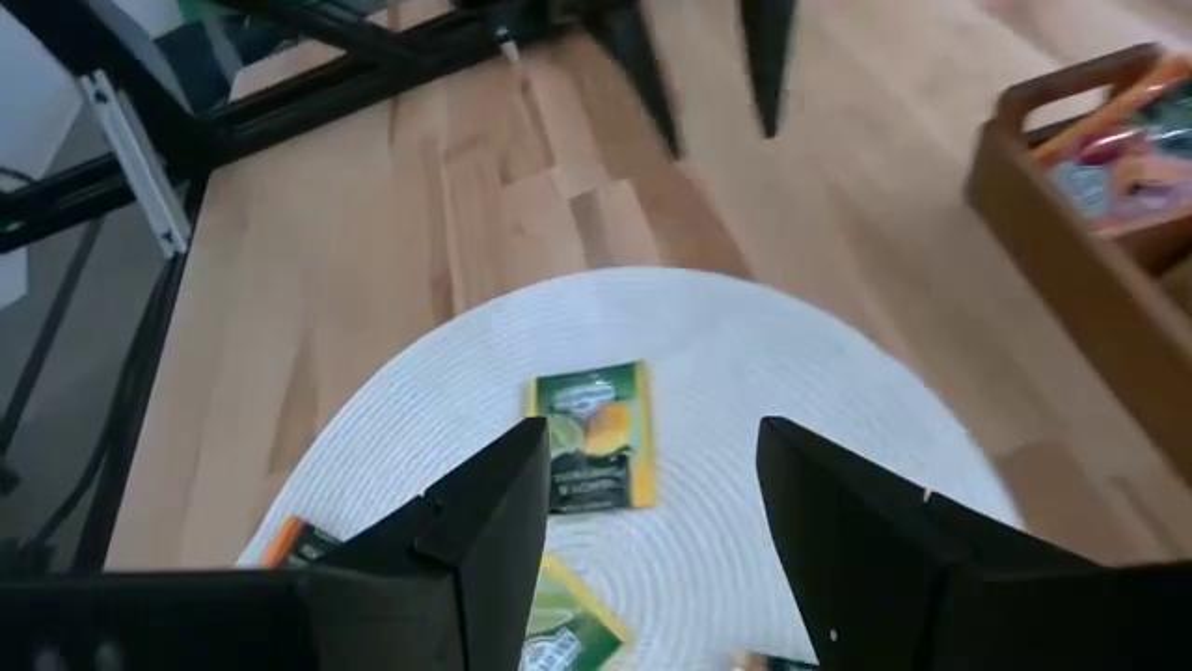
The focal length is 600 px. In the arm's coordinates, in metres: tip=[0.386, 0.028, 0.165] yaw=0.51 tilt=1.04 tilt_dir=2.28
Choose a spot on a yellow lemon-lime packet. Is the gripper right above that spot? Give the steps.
Yellow lemon-lime packet: pixel (589, 401)
Spot straight below the gripper: (765, 629)
Offset right in the picture ≈ -0.071 m
Offset up in the picture ≈ 0.110 m
Picture right, in the arm's axes = (cos(yaw), sin(yaw)) = (cos(0.51), sin(0.51)) = (0.873, 0.488)
Picture up, in the arm's axes = (-sin(yaw), cos(yaw)) = (-0.488, 0.873)
Move = offset right × picture right + offset up × picture up = -0.071 × (0.873, 0.488) + 0.110 × (-0.488, 0.873) = (-0.116, 0.061) m
Goal = tip + move = (0.386, 0.028) + (-0.116, 0.061) = (0.270, 0.089) m
Distance to move = √((-0.116)² + 0.061²) = 0.131 m
Lined up (within 0.02 m)? 0.131 ≥ 0.02, so no
